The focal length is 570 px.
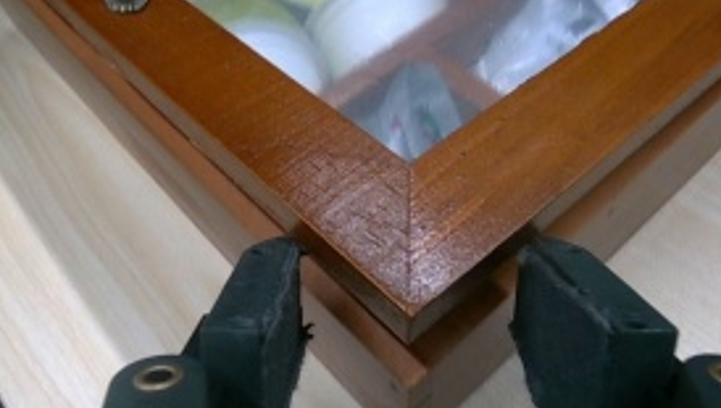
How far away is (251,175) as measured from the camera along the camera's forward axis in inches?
3.79

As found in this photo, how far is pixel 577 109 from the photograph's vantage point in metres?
0.101

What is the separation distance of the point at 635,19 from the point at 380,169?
0.236 ft

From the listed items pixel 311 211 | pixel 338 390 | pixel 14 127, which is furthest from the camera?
pixel 14 127

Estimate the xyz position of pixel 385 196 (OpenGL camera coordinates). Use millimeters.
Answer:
(4, 1, -91)

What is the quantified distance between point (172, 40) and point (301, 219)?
0.057 metres

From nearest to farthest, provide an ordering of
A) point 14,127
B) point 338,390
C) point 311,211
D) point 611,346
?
1. point 611,346
2. point 311,211
3. point 338,390
4. point 14,127

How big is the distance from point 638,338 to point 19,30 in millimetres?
285

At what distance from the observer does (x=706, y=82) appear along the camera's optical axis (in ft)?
0.375

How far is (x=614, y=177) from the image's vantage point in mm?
108

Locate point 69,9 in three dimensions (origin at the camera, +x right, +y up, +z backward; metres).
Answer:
(-0.071, 0.047, -0.141)

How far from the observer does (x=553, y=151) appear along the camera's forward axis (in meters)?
0.096

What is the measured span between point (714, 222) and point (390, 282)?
13.9cm

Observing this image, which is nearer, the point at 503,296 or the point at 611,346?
the point at 611,346

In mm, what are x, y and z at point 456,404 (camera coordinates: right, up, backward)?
(24, -50, -139)

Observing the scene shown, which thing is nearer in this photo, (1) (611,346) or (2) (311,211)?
(1) (611,346)

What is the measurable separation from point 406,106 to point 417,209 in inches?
2.12

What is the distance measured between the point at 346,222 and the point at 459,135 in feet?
0.086

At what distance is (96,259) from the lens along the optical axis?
0.182 metres

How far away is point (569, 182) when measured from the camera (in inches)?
3.61

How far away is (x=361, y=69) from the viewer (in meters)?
0.149

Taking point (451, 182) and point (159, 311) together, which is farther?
point (159, 311)

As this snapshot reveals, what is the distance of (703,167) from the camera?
0.187 m
